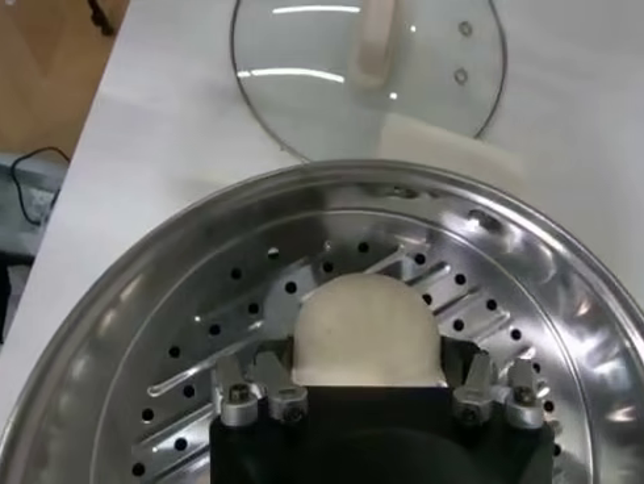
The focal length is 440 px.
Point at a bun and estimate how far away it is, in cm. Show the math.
Pixel: (362, 336)
Edge pixels: (295, 330), (438, 330)
Apparent span = 438 - 295 = 143 px
Actual span: about 7.7 cm
Depth = focal length * actual span / apparent span = 440 * 7.7 / 143 = 23.7 cm
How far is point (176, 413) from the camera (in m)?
0.234
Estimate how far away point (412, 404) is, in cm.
15.3
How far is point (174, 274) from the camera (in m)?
0.237
